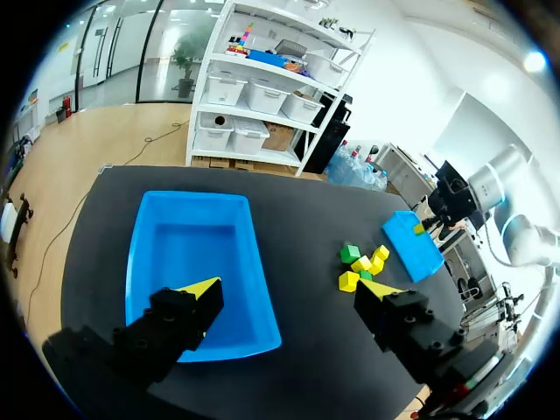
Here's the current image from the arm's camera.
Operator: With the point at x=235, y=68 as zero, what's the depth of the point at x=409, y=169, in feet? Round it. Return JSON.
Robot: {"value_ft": 4}
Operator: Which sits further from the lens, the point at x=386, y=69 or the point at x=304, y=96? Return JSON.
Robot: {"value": "point at x=386, y=69"}
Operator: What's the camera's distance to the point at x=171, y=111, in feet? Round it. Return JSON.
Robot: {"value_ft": 6}
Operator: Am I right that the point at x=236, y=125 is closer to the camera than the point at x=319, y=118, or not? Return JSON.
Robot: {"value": true}
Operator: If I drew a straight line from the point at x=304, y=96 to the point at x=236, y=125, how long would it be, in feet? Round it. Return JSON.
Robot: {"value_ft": 2}
